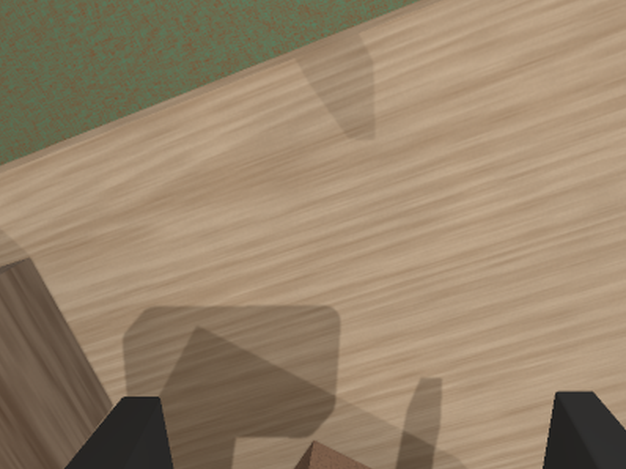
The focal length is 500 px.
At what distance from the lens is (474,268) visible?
138 millimetres

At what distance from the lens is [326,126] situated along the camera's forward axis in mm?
130

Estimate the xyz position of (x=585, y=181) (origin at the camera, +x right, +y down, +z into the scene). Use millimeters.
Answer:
(72, -14, 125)

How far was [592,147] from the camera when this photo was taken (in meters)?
0.122

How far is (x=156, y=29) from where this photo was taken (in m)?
0.989

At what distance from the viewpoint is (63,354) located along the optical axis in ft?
0.510

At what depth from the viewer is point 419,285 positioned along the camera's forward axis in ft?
0.465

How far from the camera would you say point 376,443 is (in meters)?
0.162

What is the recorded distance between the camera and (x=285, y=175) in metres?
0.136

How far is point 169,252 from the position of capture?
148 mm
